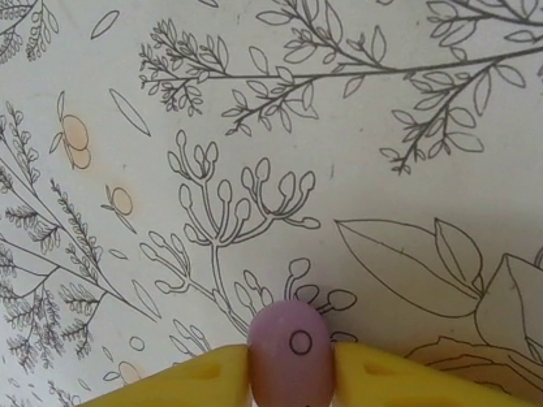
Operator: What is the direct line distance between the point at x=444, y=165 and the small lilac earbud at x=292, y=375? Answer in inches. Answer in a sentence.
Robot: My estimate is 1.7 inches.
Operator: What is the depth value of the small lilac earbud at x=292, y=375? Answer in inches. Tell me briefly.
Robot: Around 3.5 inches.
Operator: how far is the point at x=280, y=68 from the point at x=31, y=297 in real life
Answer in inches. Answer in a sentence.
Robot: I get 4.9 inches.
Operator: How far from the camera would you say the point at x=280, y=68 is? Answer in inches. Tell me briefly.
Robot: Depth: 3.3 inches.
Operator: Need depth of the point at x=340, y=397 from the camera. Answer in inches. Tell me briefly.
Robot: Estimated at 3.2 inches.
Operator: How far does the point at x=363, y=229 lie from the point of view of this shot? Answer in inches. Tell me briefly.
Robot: 3.4 inches or so.
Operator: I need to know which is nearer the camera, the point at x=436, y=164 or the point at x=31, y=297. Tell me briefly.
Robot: Should be the point at x=436, y=164.
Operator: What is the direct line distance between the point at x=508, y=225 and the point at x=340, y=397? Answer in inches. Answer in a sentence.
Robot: It comes to 1.5 inches.
